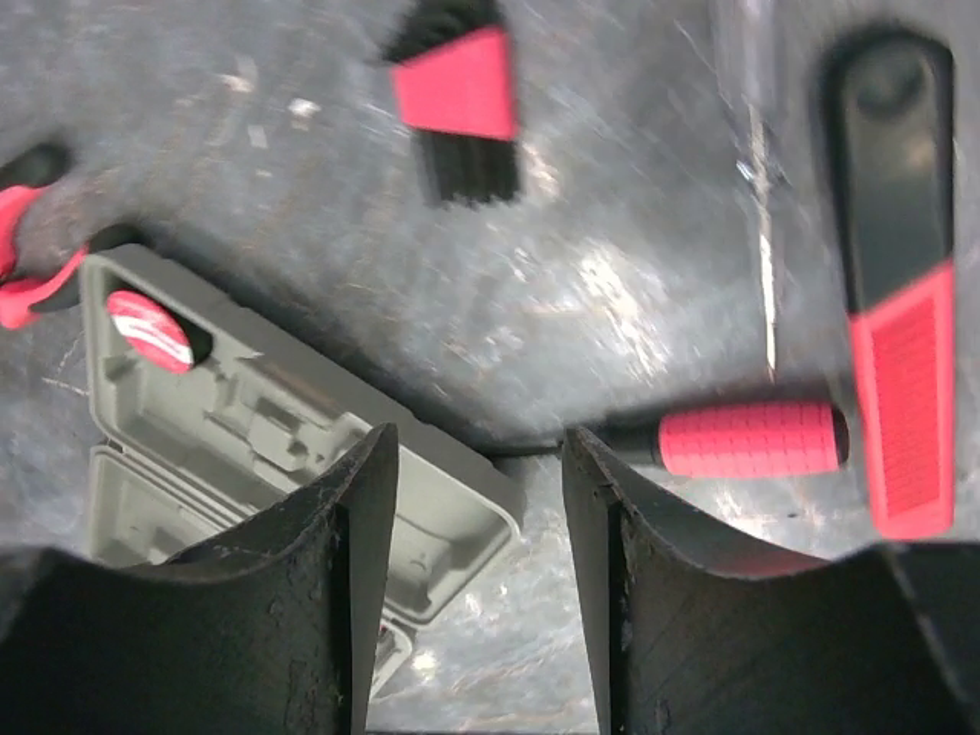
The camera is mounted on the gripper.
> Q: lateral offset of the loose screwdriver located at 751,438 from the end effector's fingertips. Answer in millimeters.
Approximately 86 millimeters right.
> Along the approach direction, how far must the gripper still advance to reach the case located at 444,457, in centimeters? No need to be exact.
Roughly 4 centimeters.
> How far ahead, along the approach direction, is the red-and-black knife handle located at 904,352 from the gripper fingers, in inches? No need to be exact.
I'd say 1 inch.
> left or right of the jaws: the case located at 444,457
My answer: left.
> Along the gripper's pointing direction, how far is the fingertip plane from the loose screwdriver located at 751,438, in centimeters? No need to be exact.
Approx. 2 centimeters.
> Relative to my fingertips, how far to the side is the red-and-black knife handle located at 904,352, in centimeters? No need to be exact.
Estimate: 12 centimeters right.
